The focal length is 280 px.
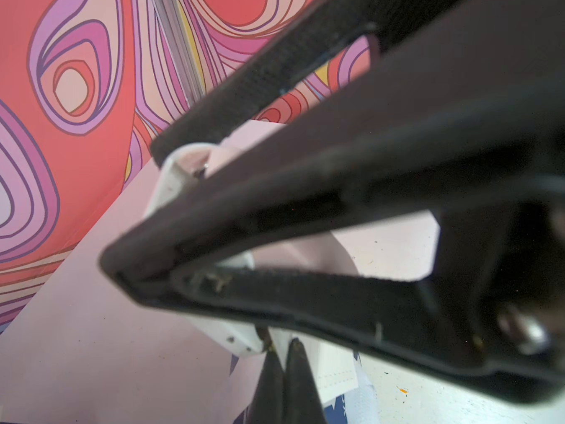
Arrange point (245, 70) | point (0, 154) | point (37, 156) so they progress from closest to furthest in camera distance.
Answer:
1. point (245, 70)
2. point (0, 154)
3. point (37, 156)

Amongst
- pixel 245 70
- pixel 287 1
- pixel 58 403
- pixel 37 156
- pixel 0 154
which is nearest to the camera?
pixel 245 70

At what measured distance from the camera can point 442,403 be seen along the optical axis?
315mm

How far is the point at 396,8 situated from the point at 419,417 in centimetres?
37.0

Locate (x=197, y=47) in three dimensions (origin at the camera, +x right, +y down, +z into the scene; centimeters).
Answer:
(-19.5, -35.7, 63.2)

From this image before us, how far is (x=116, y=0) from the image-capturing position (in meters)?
0.484

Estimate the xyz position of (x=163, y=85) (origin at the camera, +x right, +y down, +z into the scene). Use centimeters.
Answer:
(-27.0, -27.2, 62.7)

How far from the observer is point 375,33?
0.206ft

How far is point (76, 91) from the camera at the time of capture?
0.455 meters

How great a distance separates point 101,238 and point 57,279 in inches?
3.22

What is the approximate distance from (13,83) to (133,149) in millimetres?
218

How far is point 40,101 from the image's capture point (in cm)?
41.0

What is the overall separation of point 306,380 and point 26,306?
21.04 inches

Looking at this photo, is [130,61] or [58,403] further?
[130,61]

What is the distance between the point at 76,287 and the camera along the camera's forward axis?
43.8 cm

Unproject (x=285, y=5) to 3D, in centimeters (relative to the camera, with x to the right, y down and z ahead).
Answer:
(0.6, -36.4, 51.1)

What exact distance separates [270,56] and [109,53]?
1.891ft

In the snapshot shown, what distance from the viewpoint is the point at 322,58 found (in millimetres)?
65

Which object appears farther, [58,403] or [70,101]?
[70,101]

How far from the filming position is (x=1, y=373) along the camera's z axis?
1.221 feet

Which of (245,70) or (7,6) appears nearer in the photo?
(245,70)

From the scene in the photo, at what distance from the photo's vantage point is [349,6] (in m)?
0.060

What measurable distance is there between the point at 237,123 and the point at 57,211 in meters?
0.531
